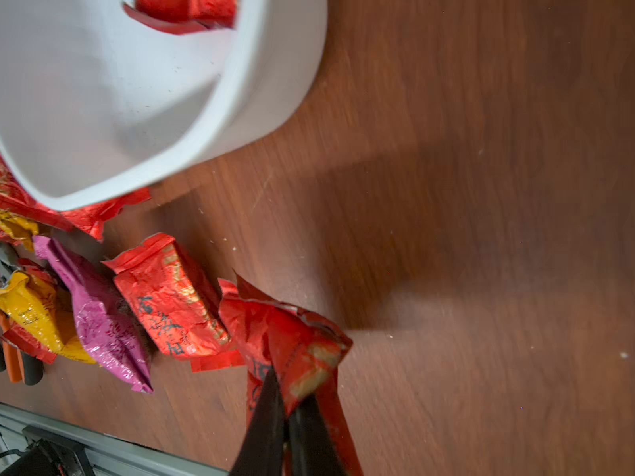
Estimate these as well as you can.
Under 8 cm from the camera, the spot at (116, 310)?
No.
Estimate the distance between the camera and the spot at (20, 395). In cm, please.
I'd estimate 39.4 cm.
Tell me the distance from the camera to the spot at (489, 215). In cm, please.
I'd estimate 10.9 cm.
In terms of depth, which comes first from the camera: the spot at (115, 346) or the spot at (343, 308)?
the spot at (343, 308)
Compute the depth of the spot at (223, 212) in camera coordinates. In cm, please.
About 15.0 cm from the camera.
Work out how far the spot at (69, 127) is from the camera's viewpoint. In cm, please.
The spot at (69, 127) sits about 13.4 cm away.
